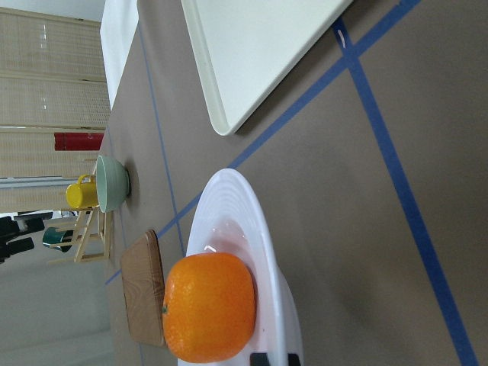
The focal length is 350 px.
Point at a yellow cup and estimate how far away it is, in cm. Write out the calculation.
Location: (80, 192)
Edges: (79, 177), (83, 207)
Span in pixels = √((83 - 79)² + (207 - 177)²) = 30 px
Physical span ≈ 8.3 cm
Depth = focal length × physical span / span in pixels = 350 × 8.3 / 30 = 96.8 cm
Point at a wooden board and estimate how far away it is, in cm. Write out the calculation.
Location: (142, 281)
Edges: (137, 240), (151, 344)
Span in pixels = √((151 - 137)² + (344 - 240)²) = 105 px
Physical span ≈ 20.8 cm
Depth = focal length × physical span / span in pixels = 350 × 20.8 / 105 = 69.3 cm
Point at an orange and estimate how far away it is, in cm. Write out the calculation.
Location: (209, 304)
Edges: (163, 307), (255, 307)
Span in pixels = 255 - 163 = 92 px
Physical span ≈ 5.2 cm
Depth = focal length × physical span / span in pixels = 350 × 5.2 / 92 = 19.8 cm
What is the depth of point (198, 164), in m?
0.48
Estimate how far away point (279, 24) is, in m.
0.31
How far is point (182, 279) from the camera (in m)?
0.20
